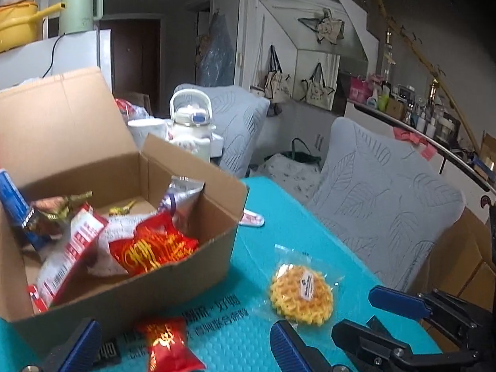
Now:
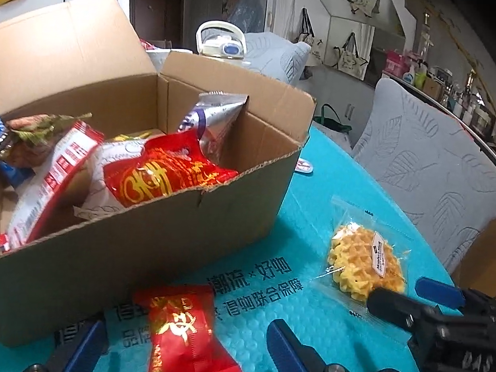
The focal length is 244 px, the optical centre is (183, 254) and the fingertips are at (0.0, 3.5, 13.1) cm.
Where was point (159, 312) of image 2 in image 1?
[152, 333]
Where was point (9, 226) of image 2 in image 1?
[38, 280]
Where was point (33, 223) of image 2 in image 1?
[61, 280]
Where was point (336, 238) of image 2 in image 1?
[274, 277]
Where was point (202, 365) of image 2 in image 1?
[180, 362]
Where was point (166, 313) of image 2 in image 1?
[156, 334]
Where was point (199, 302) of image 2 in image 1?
[176, 326]
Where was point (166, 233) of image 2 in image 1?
[153, 288]
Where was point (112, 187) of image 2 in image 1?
[116, 256]
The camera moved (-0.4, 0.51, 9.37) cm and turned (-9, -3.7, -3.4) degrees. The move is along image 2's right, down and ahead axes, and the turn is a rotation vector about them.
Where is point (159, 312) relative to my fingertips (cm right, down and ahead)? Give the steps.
In image 1: (152, 333)
Lens distortion: too large to triangulate
Estimated depth ≈ 12.9 cm
Right of the camera = (x - centre x) · depth / focal length = (159 - 183) · 12.9 / 244 = -1.3 cm
Down from the camera = (y - centre y) · depth / focal length = (312 - 254) · 12.9 / 244 = 3.1 cm
Offset = (right, down, depth) - fingertips = (-1.3, 3.1, 12.9) - (0.0, 3.5, 13.1) = (-1.3, -0.4, -0.2) cm
Between the fingers? yes
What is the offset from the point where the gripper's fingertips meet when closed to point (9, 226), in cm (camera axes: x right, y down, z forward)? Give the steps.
In image 1: (38, 280)
Lens distortion: too large to triangulate
Estimated depth ≈ 17.9 cm
Right of the camera ≈ -15.7 cm
Down from the camera ≈ -2.5 cm
Offset = (right, down, depth) - fingertips = (-15.7, -2.5, 17.9) - (0.0, 3.5, 13.1) = (-15.7, -6.0, 4.8) cm
Between the fingers? no
